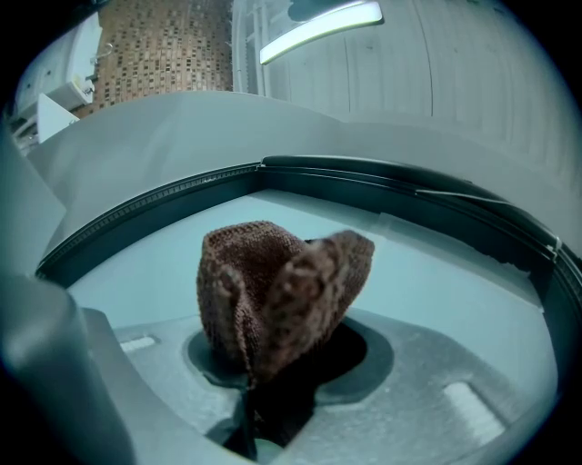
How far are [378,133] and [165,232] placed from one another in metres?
1.384

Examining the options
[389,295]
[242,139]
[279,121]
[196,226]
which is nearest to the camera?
[389,295]

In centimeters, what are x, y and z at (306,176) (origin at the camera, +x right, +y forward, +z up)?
(3.6, 35.7, 15.2)

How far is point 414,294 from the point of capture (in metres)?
0.115

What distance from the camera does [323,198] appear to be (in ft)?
1.180

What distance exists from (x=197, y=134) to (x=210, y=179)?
167mm

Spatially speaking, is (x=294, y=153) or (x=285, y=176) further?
(x=294, y=153)

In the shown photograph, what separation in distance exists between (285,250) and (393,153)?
1.265m

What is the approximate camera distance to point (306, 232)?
0.760 ft

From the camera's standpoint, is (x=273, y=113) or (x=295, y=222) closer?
(x=295, y=222)

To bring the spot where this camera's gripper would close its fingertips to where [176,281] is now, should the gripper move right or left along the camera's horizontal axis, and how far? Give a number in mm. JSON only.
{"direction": "left", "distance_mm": 148}

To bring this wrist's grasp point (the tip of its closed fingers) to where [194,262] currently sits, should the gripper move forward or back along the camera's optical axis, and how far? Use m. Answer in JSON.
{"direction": "forward", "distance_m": 0.072}

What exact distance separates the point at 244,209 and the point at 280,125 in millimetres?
482

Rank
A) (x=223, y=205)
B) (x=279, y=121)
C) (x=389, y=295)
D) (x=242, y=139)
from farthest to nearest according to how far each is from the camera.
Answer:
1. (x=279, y=121)
2. (x=242, y=139)
3. (x=223, y=205)
4. (x=389, y=295)

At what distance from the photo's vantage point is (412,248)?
0.580ft

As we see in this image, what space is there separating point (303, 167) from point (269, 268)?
352mm

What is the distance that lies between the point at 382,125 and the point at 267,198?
1144 mm

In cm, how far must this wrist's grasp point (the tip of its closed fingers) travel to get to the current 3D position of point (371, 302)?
8.8

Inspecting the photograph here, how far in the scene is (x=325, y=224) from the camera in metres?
0.251

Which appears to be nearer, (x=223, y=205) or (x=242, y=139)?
(x=223, y=205)

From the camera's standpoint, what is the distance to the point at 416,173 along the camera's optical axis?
0.197 metres

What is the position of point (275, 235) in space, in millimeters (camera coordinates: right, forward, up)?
(-8, 61, -1)

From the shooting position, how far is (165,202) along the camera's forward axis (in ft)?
0.898

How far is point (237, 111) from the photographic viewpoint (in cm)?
38.7

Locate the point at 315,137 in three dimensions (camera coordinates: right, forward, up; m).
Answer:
(0.136, 0.735, 0.578)

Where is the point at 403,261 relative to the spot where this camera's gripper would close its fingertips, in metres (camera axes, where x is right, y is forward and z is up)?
(0.159, 0.052, 0.014)

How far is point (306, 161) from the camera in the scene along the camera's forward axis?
34.9cm
